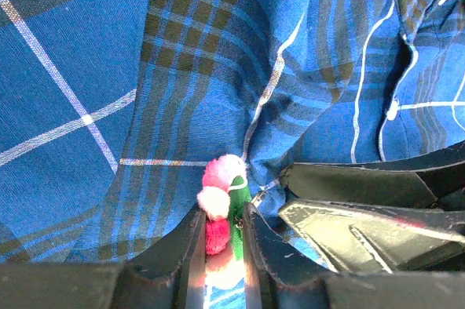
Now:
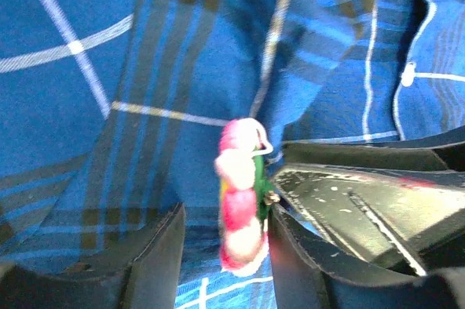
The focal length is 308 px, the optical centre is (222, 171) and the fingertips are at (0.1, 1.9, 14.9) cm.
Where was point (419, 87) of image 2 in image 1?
[402, 119]
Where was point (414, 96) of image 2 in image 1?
[397, 128]
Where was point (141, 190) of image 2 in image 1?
[147, 225]
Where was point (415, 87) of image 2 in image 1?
[399, 119]
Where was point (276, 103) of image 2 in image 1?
[260, 145]
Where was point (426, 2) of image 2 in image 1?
[411, 51]
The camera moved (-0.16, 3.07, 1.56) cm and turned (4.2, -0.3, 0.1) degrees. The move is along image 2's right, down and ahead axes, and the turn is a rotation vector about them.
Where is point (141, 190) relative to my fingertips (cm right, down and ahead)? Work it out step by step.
Match in image 1: (147, 225)
Lens distortion: small
Without the rotation = (147, 225) rotated by (-4.2, 0.3, -0.1) degrees = (148, 249)
Shift in y = 249 - 190 = 59 px
Pixels from centre = 249 - 171 = 78 px
Depth = (focal length * move down - pixels from centre * move ahead) / shift = (308 * 3.07 - 78 * 1.56) / 59 = (945.56 - 121.68) / 59 = 823.88 / 59 = 14.0 cm
Right of the camera = (x - centre x) * depth / focal length = (141 - 222) * 14.0 / 308 = -3.7 cm
Down from the camera = (y - centre y) * depth / focal length = (190 - 171) * 14.0 / 308 = 0.9 cm
Offset = (right, down, depth) - fingertips = (-3.7, 0.9, 14.0) - (0.1, 1.9, 14.9) = (-3.8, -1.0, -0.9) cm
Is that point where the fingertips would close? maybe
